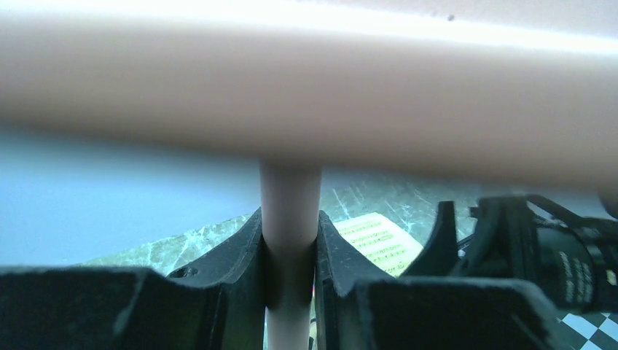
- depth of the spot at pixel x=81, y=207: 53.3 centimeters
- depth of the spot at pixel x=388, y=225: 63.3 centimeters
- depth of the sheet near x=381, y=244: 58.9 centimeters
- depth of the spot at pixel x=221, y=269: 7.8 centimeters
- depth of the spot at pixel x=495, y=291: 3.3 centimeters
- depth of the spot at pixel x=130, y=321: 3.5 centimeters
